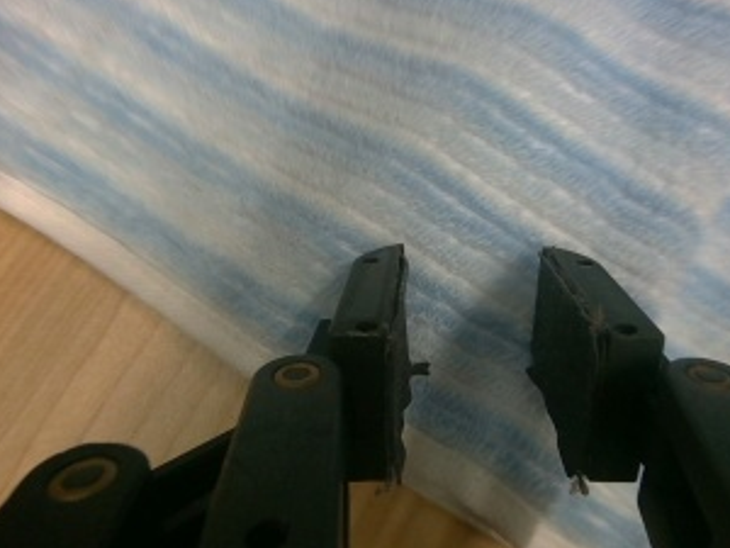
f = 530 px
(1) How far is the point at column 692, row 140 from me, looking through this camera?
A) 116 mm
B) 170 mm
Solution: A
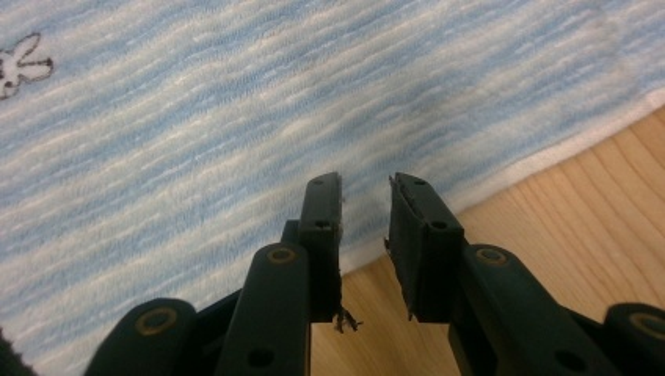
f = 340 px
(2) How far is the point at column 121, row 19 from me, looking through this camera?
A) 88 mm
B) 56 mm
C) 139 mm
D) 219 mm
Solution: C
